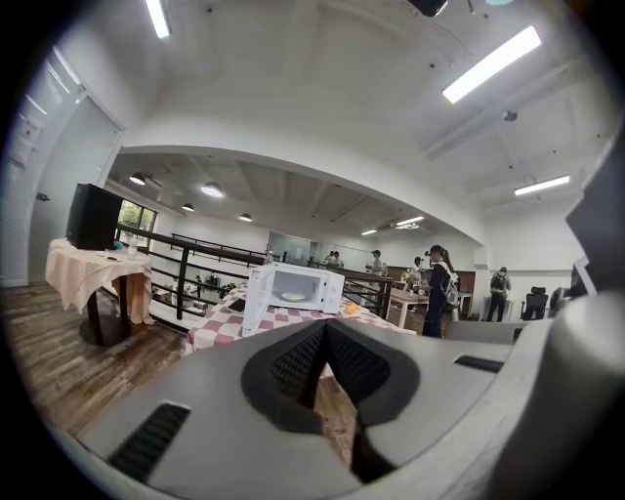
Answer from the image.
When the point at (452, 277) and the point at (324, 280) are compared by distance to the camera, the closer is the point at (324, 280).
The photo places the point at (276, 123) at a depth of 155.0 centimetres.
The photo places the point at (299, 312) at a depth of 81.9 centimetres.
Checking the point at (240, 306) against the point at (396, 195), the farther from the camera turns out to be the point at (396, 195).
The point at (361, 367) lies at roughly 6.7 centimetres from the camera.
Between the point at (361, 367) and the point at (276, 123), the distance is 231.7 centimetres.
